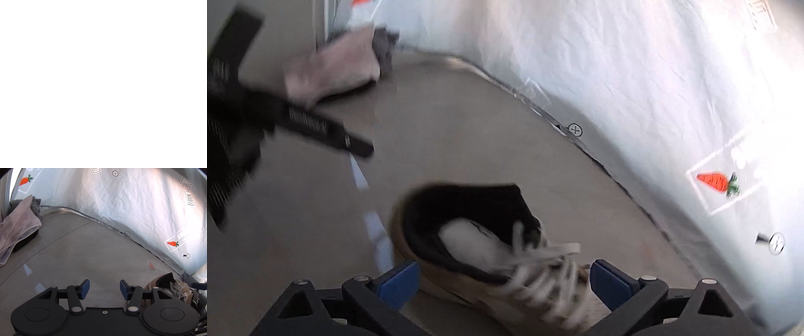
Input: Find the real distance, not the image one, between the white printed sheet at (136, 200) and the grey cloth at (35, 205).
(1) 42.3 cm
(2) 81.8 cm
Output: (1)
Input: Which object, the grey floor at (80, 250) or the white printed sheet at (136, 200), has more distance to the camera?
(1) the grey floor
(2) the white printed sheet
Output: (2)
Input: distance the grey floor at (80, 250) and the spot at (131, 190)
(1) 35.0 cm
(2) 21.7 cm
Output: (1)
Input: What distance separates the grey cloth at (35, 205) from the camera?
(1) 43.4 cm
(2) 14.0 cm
(3) 76.3 cm
(4) 24.7 cm
Output: (4)
Input: What's the camera depth reading for the spot at (150, 213)?
(1) 264.7 cm
(2) 39.2 cm
(3) 140.0 cm
(4) 74.0 cm
Output: (2)
Input: Would you say the spot at (28, 286) lies more than 30 cm from where the camera is?
(1) Yes
(2) No
Output: (2)
Input: The spot at (139, 299) and the spot at (156, 202): which one is nearer to the camera?
(1) the spot at (139, 299)
(2) the spot at (156, 202)
Output: (1)
Input: Is the spot at (61, 213) nearer to the camera than the spot at (26, 292), or the other way round?
(1) the spot at (61, 213)
(2) the spot at (26, 292)
Output: (2)
